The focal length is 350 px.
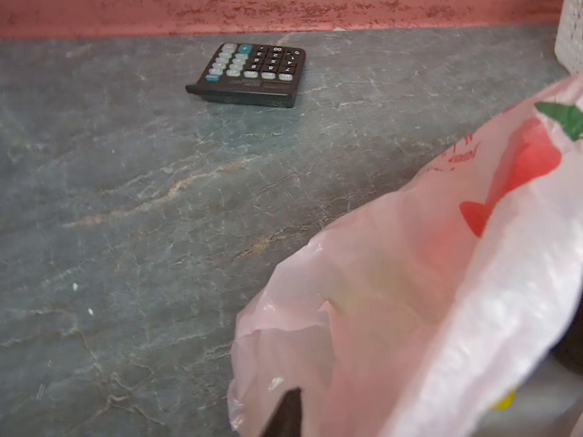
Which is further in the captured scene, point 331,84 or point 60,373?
point 331,84

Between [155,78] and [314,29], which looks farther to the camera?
[314,29]

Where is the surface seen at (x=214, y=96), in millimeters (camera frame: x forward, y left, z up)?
(437, 88, 136)

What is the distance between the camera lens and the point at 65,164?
1.375 ft

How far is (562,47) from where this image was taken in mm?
442

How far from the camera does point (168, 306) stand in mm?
321

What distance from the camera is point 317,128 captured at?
0.421 metres

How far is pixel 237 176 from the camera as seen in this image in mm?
392

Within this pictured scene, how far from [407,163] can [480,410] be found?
13.34 inches

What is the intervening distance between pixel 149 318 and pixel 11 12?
0.497 m

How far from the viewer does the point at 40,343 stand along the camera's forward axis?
0.317 m

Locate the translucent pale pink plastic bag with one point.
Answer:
(506,232)

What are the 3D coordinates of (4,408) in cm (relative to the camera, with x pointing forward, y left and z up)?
(29.4, 19.9, -12.6)

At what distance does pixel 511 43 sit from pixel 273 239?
1.560 feet

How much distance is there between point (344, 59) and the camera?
0.491 meters

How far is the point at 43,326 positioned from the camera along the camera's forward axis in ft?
1.063

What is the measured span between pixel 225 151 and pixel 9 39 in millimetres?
383

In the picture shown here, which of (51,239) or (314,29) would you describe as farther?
(314,29)
